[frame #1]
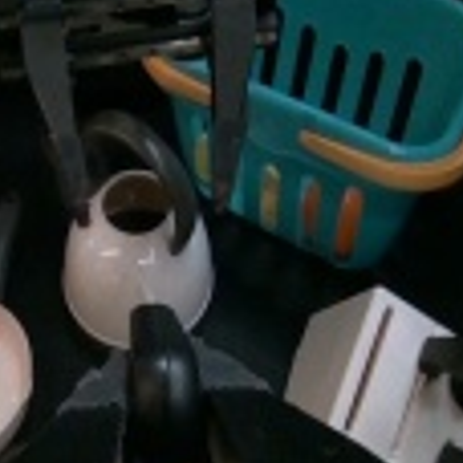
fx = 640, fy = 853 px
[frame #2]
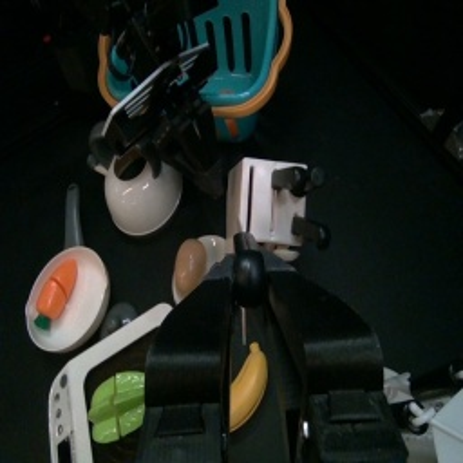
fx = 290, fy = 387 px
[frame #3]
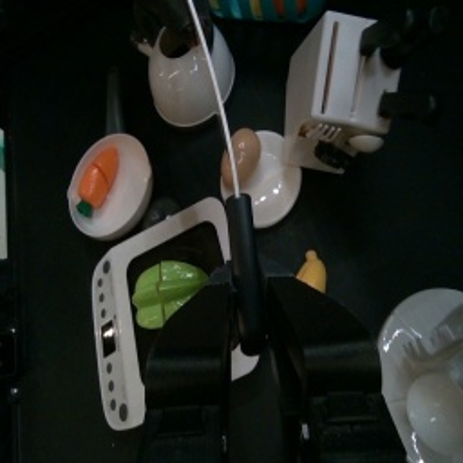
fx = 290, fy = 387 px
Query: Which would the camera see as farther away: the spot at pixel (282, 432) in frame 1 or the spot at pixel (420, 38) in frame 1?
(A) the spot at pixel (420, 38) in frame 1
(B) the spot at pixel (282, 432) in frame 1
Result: (A)
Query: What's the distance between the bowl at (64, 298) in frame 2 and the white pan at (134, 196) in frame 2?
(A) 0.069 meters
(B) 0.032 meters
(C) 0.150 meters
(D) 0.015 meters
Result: (C)
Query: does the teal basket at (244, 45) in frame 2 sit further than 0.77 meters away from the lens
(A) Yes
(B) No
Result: (B)
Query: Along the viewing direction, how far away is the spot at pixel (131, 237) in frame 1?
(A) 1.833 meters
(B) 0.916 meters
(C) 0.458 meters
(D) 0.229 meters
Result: (C)
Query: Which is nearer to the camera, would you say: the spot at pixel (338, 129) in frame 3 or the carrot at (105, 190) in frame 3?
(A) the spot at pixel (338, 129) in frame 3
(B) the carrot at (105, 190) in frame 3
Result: (A)
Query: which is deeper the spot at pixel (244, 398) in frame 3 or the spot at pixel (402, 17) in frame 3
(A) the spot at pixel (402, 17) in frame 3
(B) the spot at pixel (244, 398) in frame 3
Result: (B)
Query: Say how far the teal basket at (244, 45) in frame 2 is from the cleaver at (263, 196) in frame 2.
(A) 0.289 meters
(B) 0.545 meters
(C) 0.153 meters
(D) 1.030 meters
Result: (A)
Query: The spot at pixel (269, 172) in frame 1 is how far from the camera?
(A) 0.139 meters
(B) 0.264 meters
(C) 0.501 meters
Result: (C)
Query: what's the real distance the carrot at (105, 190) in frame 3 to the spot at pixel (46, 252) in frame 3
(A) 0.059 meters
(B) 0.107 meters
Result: (B)
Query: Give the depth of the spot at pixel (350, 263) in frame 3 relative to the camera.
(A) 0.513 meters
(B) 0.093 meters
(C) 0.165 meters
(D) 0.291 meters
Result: (D)
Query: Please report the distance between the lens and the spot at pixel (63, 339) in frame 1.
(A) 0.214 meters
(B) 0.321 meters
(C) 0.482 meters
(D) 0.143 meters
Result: (C)
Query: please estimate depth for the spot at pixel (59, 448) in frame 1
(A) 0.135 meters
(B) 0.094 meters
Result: (B)
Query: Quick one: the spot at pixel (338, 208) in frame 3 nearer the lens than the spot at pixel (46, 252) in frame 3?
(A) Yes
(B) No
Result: (A)
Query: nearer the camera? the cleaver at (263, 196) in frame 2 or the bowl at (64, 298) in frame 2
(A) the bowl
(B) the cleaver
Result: (B)
